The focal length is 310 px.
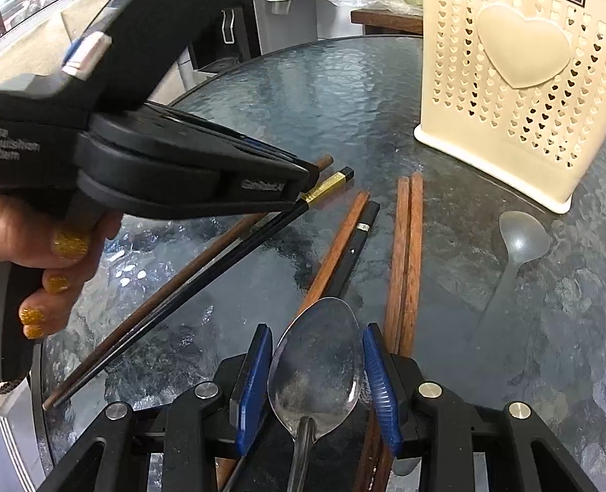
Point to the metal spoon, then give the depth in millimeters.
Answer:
(316, 370), 101 millimeters

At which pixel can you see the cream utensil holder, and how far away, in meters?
(527, 73), 0.119 meters

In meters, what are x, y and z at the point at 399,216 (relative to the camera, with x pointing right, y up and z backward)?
(0.054, 0.017, -0.167)

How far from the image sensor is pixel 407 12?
0.58 meters

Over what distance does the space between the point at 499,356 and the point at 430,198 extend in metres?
0.10

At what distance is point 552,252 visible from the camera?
14.3 cm

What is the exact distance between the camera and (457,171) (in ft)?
0.64

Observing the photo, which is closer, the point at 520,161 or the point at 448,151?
the point at 520,161

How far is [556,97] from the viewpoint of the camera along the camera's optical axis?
4.52 inches

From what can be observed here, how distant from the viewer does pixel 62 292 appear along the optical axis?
0.09 metres

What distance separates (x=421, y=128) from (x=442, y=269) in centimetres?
12.4

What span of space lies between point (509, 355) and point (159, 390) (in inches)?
6.59

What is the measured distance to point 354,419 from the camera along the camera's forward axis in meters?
0.11

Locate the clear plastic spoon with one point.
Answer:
(520, 239)

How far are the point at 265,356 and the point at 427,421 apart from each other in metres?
0.05

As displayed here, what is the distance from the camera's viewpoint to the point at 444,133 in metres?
0.20

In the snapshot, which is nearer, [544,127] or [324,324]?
[324,324]

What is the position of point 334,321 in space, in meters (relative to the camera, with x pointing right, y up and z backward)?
(0.012, -0.029, -0.114)

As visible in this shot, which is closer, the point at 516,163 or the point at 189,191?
the point at 189,191

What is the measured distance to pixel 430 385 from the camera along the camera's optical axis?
0.237 feet
